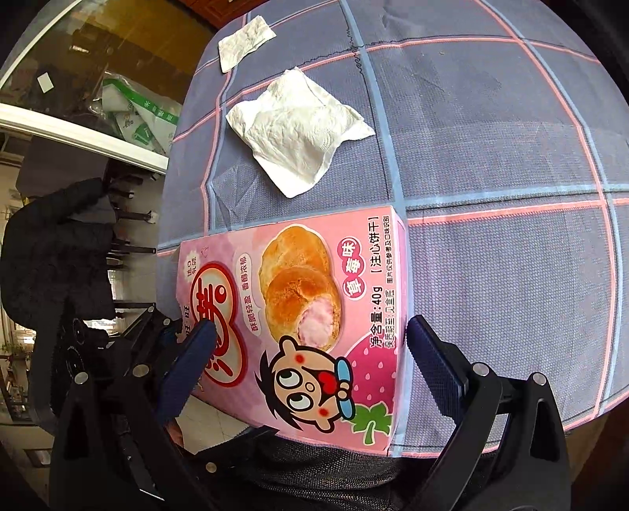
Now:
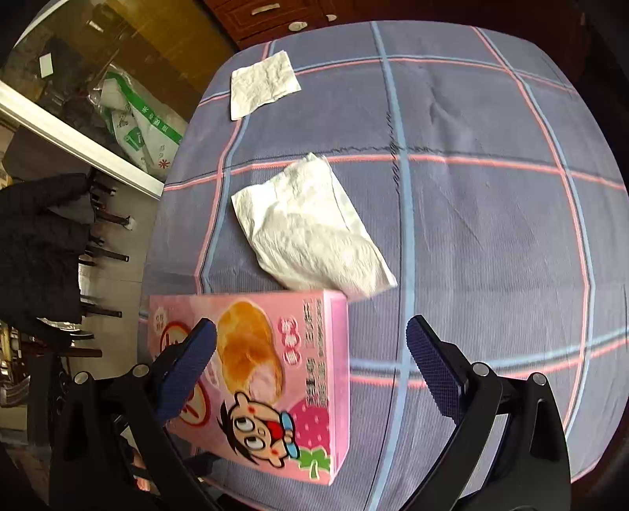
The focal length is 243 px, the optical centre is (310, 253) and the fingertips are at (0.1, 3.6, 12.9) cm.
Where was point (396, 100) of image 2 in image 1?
[353, 18]
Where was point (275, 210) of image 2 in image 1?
[262, 112]
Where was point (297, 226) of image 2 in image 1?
[280, 112]
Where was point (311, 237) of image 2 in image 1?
[292, 114]
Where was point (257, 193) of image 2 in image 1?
[246, 106]
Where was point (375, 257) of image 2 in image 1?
[345, 108]
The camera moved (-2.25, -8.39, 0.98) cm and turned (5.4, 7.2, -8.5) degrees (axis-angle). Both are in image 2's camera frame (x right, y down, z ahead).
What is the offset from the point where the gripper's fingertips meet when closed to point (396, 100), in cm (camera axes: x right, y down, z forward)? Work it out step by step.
Same point in image 1: (353, 18)
Lens distortion: too large to triangulate
Estimated depth ≈ 18.7 cm
Right of the camera ≈ 8.1 cm
Down from the camera ≈ -14.6 cm
Offset = (right, down, depth) - fingertips = (8.1, -14.6, 18.7) - (0.1, 3.6, 12.9) = (8.0, -18.2, 5.8) cm
If I closed now, would that point be between the fingertips? no
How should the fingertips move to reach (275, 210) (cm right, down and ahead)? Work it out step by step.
Same point in image 1: (262, 112)
Lens distortion: too large to triangulate
Estimated depth ≈ 18.3 cm
Right of the camera = (x - centre x) · depth / focal length = (275 - 310) · 18.3 / 243 = -2.6 cm
Down from the camera = (y - centre y) · depth / focal length = (210 - 253) · 18.3 / 243 = -3.2 cm
Offset = (right, down, depth) - fingertips = (-2.6, -3.2, 18.3) - (0.1, 3.6, 12.9) = (-2.7, -6.8, 5.4) cm
If I closed now, would that point be between the fingertips? no
